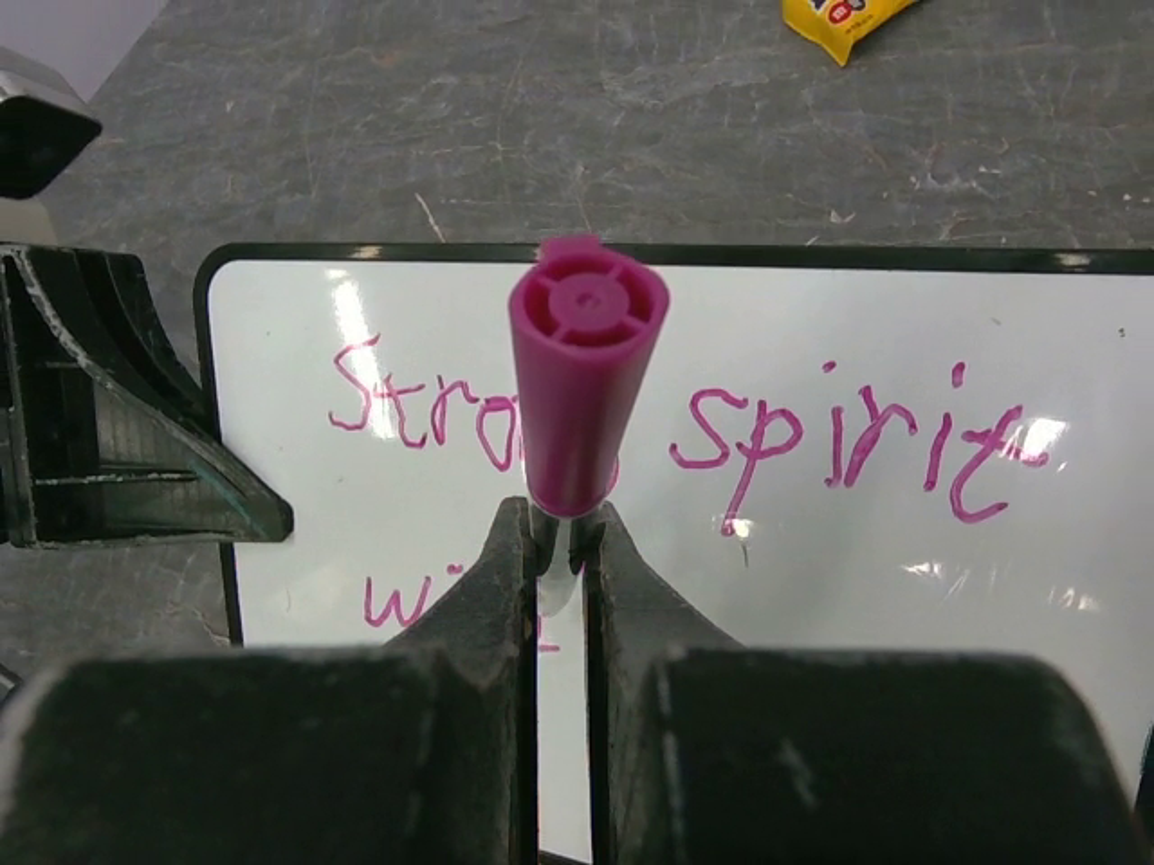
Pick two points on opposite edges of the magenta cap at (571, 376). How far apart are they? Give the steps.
True size ≈ 1.2 cm
Opposite edges: (513, 357), (635, 397)
Size in pixels = sqrt((635 - 513)^2 + (397 - 357)^2) = 128 px
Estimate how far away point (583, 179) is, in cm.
39.8
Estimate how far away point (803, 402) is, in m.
0.184
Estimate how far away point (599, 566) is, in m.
0.112
